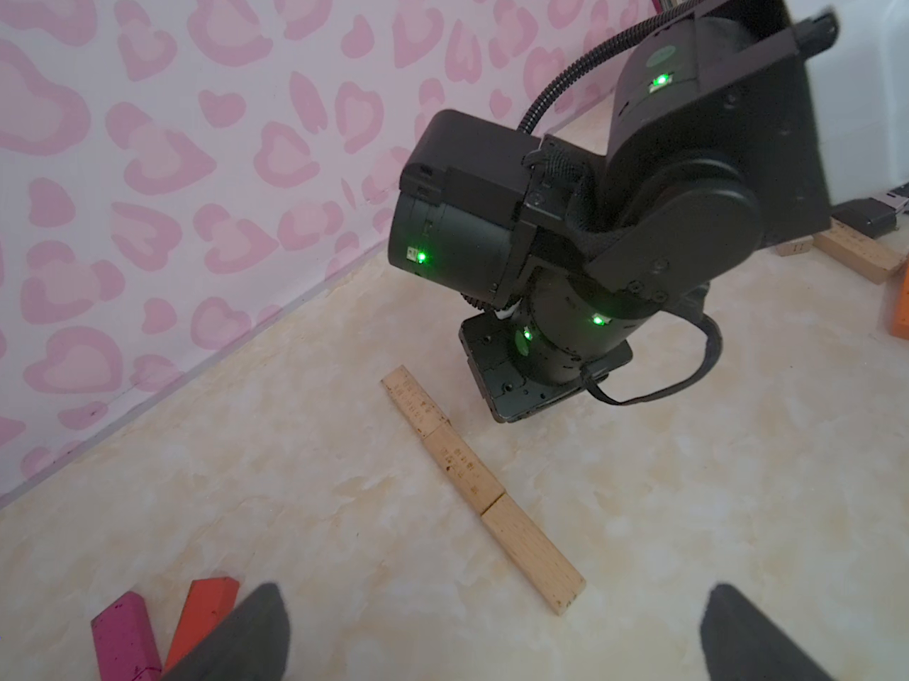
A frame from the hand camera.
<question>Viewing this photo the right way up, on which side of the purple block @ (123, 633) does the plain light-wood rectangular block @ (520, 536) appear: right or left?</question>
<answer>right</answer>
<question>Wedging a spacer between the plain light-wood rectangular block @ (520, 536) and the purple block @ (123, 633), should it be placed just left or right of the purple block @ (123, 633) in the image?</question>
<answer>right</answer>
